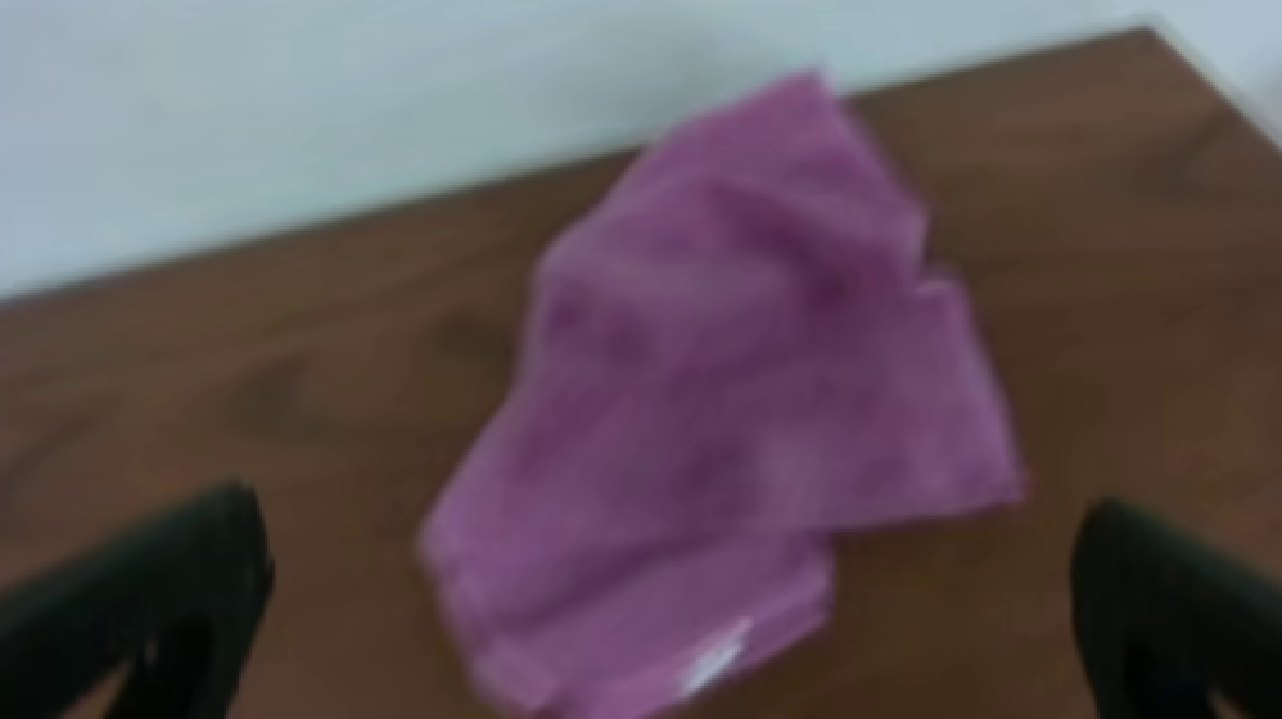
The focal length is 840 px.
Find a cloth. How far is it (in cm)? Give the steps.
Pixel: (754, 409)
Edge pixels: (434, 577), (921, 266)
Apparent span = √((921 - 434)² + (577 - 266)²) = 578 px
Actual span ≈ 19.9 cm
Depth = focal length · actual span / apparent span = 840 · 19.9 / 578 = 28.9 cm
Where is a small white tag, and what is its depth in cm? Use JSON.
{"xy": [718, 656], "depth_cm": 25.1}
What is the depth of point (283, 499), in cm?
28.4
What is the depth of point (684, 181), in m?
0.33
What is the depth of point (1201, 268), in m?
0.34
